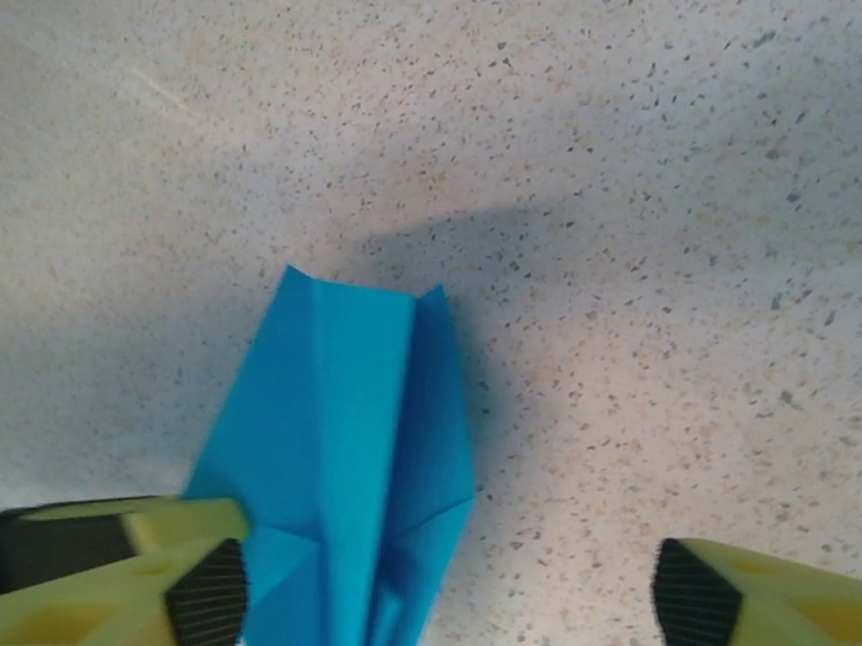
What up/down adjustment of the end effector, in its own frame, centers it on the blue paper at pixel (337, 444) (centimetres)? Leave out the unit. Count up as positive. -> -4.4
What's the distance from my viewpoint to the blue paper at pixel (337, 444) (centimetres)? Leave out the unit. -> 20.0
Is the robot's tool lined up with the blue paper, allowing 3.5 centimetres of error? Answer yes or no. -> No.
